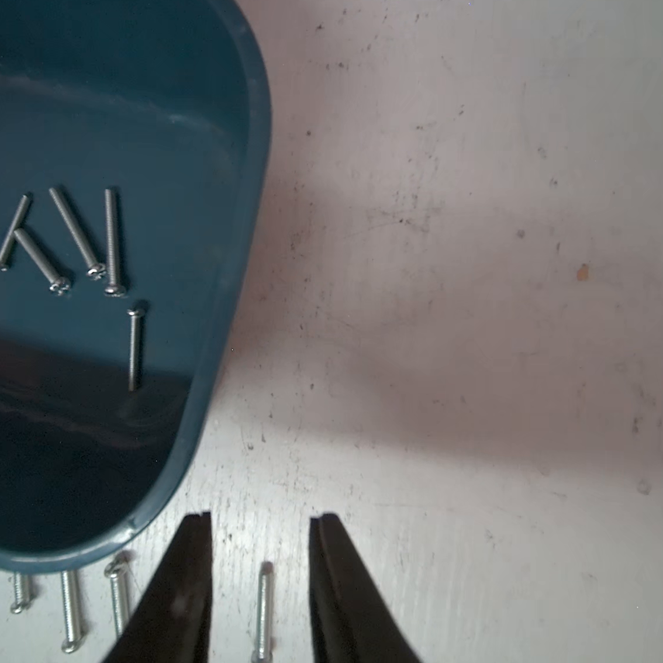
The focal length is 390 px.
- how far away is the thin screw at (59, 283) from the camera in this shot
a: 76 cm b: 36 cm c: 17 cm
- c
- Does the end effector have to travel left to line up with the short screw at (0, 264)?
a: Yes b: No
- a
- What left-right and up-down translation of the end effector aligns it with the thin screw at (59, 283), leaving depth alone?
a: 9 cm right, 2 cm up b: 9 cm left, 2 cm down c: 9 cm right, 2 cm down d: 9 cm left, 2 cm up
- d
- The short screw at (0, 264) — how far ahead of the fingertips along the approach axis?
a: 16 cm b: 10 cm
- b
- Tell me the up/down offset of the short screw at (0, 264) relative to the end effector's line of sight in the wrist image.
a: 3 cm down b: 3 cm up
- b
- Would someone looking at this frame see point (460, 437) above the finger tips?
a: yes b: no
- a
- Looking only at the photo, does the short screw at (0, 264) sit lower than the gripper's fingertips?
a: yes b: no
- b
